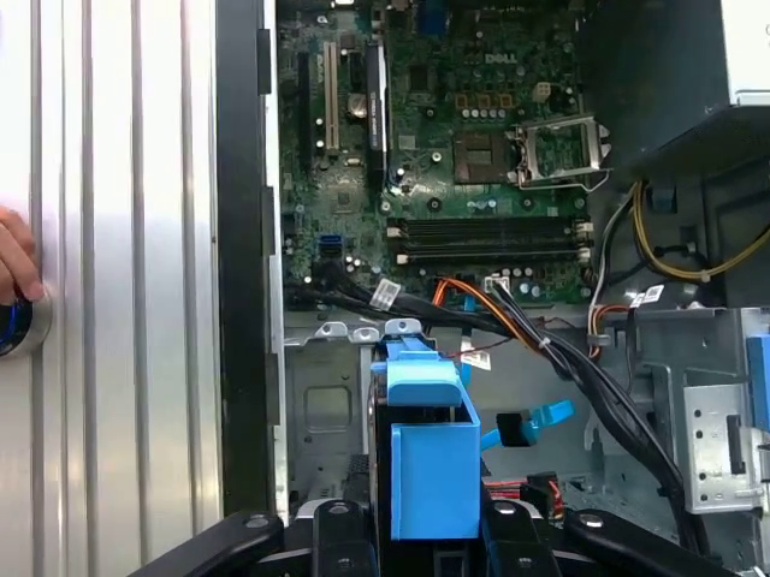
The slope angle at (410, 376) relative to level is 79 deg.
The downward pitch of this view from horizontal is 85 deg.
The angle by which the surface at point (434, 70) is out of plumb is 88 deg.
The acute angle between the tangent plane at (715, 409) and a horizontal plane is 3 deg.
